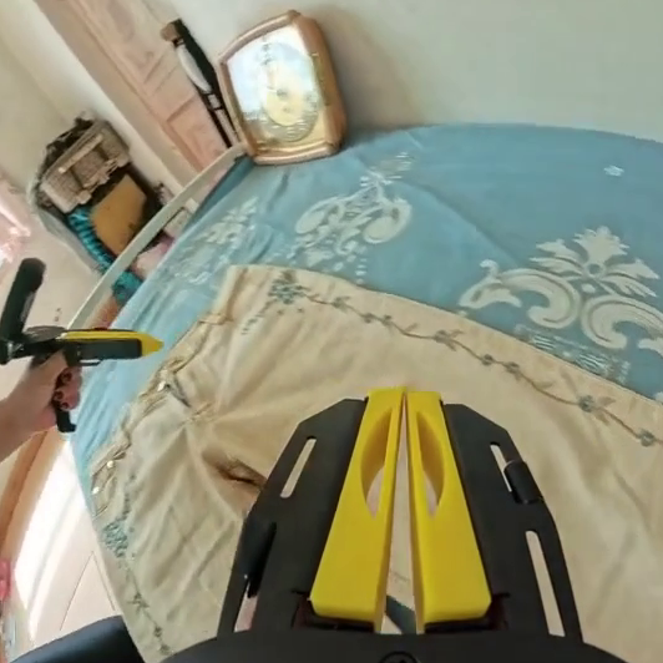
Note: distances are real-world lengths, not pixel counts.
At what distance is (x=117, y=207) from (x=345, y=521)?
7.813 feet

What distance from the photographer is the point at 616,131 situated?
39.0 centimetres

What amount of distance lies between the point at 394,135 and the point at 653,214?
514mm

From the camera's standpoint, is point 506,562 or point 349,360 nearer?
point 506,562

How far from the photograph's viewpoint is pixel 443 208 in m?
0.43

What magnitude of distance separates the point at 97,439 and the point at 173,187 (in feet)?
5.50

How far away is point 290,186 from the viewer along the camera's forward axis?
73.4 cm

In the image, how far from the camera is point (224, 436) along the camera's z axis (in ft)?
1.05

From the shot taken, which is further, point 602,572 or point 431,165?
point 431,165

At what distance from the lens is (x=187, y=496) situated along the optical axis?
341mm

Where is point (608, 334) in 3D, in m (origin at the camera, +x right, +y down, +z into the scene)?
(0.229, -0.008, 0.233)

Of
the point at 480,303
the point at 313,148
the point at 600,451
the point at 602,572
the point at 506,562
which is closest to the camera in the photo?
the point at 506,562

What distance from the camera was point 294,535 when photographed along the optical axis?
6.6cm

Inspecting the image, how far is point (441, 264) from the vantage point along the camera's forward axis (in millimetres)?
375

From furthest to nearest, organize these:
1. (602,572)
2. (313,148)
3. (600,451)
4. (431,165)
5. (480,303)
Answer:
(313,148) → (431,165) → (480,303) → (600,451) → (602,572)

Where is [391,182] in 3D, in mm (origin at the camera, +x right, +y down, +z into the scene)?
(87, -240, 537)

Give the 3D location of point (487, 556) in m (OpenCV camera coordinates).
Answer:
(0.030, 0.045, 0.055)

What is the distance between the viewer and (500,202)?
15.44 inches

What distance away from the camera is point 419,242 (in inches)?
16.41

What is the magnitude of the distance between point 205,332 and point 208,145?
4.312 feet

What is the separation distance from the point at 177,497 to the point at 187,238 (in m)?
0.69

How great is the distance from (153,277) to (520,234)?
0.82 m
